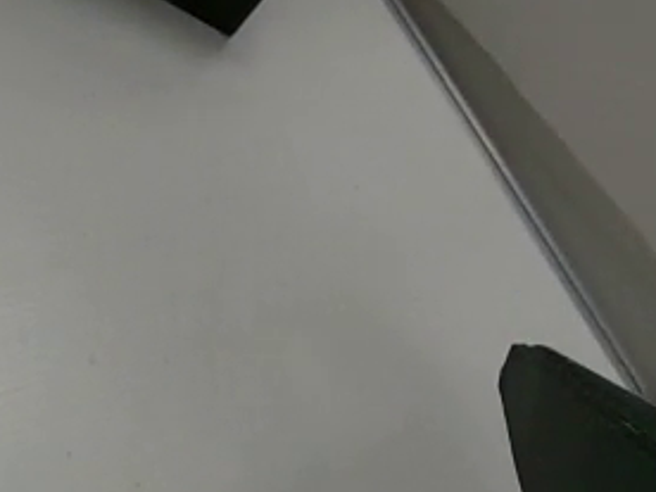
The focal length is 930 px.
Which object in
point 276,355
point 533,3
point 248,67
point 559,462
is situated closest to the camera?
point 559,462

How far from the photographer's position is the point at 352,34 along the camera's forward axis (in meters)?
0.755

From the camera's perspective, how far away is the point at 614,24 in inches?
31.14

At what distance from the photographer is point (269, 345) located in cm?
51.3

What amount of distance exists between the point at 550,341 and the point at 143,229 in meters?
0.337

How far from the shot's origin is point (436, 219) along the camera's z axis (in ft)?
2.255

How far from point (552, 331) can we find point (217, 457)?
0.341 meters

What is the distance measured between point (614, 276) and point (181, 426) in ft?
1.593

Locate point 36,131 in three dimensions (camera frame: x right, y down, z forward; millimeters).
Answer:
(-155, -61, 485)

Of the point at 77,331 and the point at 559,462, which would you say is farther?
the point at 77,331

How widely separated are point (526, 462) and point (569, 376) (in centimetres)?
2.1

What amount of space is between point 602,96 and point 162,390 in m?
0.511

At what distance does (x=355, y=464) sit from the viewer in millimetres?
506

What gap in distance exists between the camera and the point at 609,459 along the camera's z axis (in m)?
0.108

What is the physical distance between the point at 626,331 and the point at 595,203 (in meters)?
0.112

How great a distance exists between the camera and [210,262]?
0.517 m

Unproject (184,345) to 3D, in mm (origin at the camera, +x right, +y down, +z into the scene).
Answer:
(-74, 51, 474)

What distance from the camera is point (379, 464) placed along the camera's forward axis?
20.36 inches

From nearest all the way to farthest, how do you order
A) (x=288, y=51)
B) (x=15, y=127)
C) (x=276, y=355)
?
(x=15, y=127)
(x=276, y=355)
(x=288, y=51)

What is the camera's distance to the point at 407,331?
596 mm

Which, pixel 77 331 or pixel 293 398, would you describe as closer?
pixel 77 331

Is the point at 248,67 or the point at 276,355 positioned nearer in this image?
the point at 276,355

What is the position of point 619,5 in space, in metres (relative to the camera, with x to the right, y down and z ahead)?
(0.239, -0.198, 0.787)
